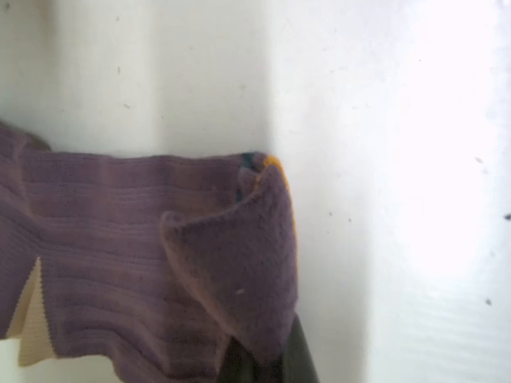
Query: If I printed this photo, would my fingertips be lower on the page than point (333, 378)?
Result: No.
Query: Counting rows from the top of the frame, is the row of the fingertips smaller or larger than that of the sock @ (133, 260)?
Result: Larger.
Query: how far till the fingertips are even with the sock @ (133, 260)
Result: 0.029 m.
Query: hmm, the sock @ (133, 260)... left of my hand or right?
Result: Left.
